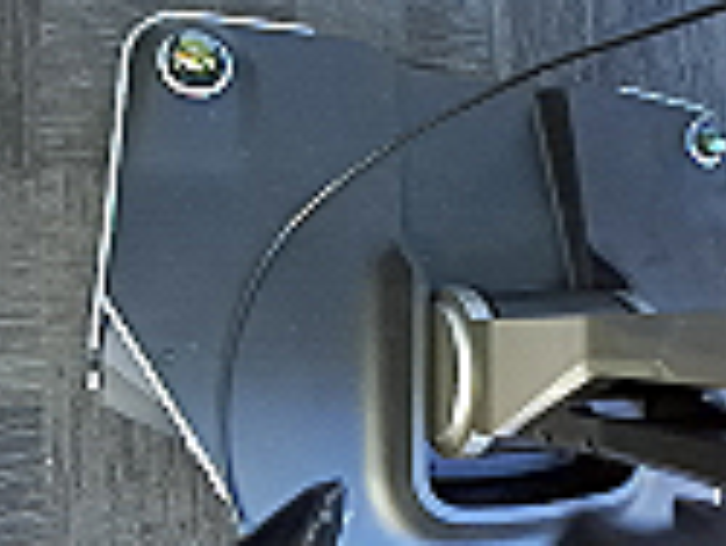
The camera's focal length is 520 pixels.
nearer to lens (the spot at pixel (618, 165) / the spot at pixel (8, 328)): the spot at pixel (618, 165)
further back: the spot at pixel (229, 148) or the spot at pixel (60, 287): the spot at pixel (60, 287)
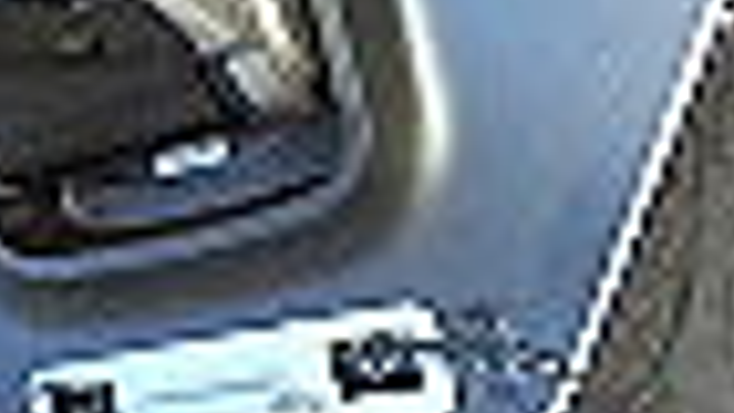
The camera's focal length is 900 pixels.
nearer to lens (the spot at pixel (118, 191) / the spot at pixel (708, 263)): the spot at pixel (118, 191)
